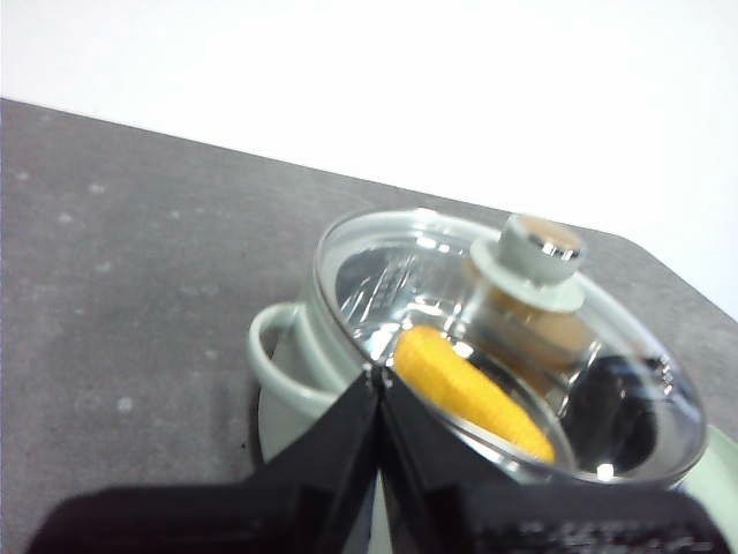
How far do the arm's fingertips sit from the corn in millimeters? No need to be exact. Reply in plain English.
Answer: That's about 218 millimetres.
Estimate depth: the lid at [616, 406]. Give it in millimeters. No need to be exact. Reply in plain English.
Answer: It's about 347 millimetres away.
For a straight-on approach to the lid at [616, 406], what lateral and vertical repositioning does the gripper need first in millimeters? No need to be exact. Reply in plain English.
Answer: That's 157 millimetres right and 129 millimetres down.
